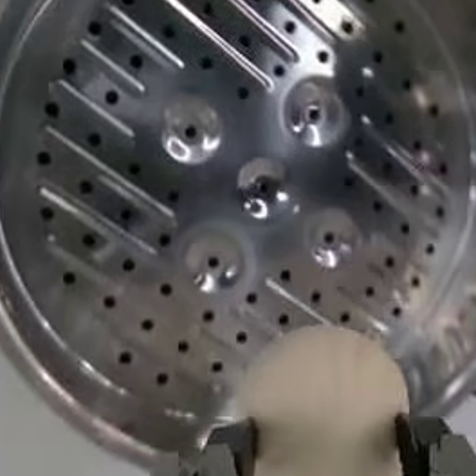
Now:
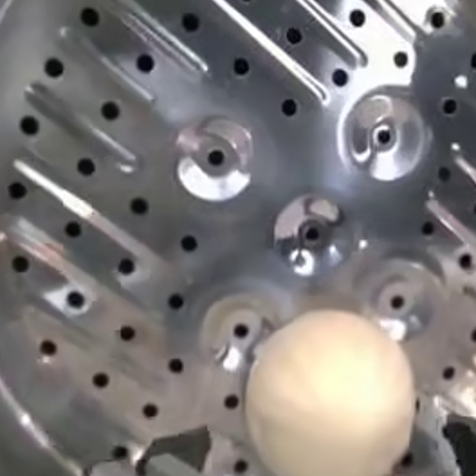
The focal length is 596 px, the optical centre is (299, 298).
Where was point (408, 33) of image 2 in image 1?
[328, 37]
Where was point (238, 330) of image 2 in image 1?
[211, 261]
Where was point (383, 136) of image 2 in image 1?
[312, 113]
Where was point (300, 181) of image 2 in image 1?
[253, 148]
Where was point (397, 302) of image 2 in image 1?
[329, 237]
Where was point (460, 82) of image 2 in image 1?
[367, 72]
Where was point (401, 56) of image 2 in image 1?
[323, 54]
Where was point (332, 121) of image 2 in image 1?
[275, 103]
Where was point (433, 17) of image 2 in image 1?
[345, 26]
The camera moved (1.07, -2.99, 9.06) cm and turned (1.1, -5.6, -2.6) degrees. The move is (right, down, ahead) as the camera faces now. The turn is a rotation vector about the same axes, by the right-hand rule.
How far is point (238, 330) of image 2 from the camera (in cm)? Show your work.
Same point in image 1: (211, 261)
Lens distortion: small
Corrected for the turn = (211, 261) rotated by (-1.1, 5.6, 2.6) degrees = (271, 270)
Shift in y = 270 − 330 = -60 px
Pixels from centre = 270 − 298 = -28 px
Depth = (focal length × move down − pixels from centre × move ahead) ÷ shift = (596 × (-2.99) − (-28) × 9.06) ÷ (-60) = (-1782.04 − (-253.68)) ÷ (-60) = -1528.36 ÷ (-60) = 25.5 cm
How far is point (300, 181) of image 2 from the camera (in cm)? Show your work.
Same point in image 1: (253, 148)
Lens distortion: small
Corrected for the turn = (253, 148) rotated by (-1.1, 5.6, 2.6) degrees = (318, 160)
Shift in y = 160 − 181 = -21 px
Pixels from centre = 160 − 298 = -138 px
Depth = (focal length × move down − pixels from centre × move ahead) ÷ shift = (596 × (-2.99) − (-138) × 9.06) ÷ (-21) = (-1782.04 − (-1250.28)) ÷ (-21) = -531.76 ÷ (-21) = 25.3 cm
